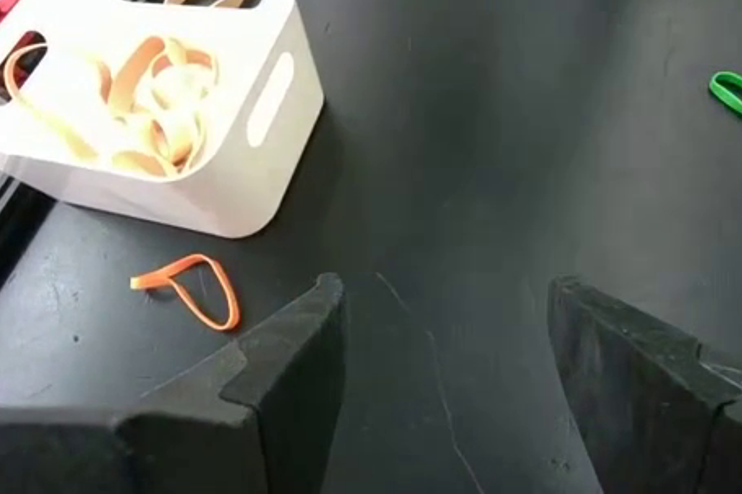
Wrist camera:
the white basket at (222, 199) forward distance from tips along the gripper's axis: 16 centimeters
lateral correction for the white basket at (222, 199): Left
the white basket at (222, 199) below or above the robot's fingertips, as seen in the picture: Above
